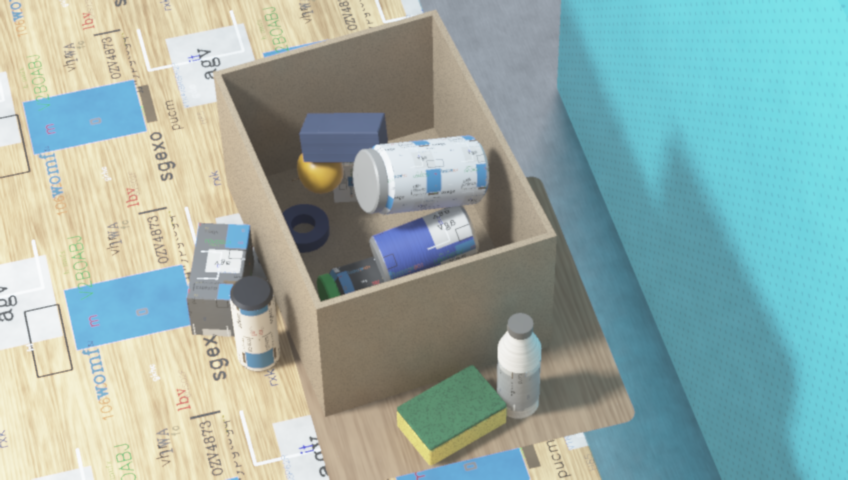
> camera to the can located at (255, 323) distance pls
No need to be exact. Write numbers in words.
two hundred seventy-five centimetres
> camera to the point at (467, 132) distance pls
No need to be exact. Write numbers in words.
two hundred ninety-one centimetres
> camera to the box located at (217, 276) distance pls
No need to be exact. Write numbers in words.
two hundred eighty-three centimetres
> camera to the point at (494, 294) distance pls
No need to be exact. Write numbers in words.
two hundred seventy-three centimetres
> camera to the point at (468, 427) distance pls
No need to be exact. Write numbers in words.
two hundred seventy-three centimetres
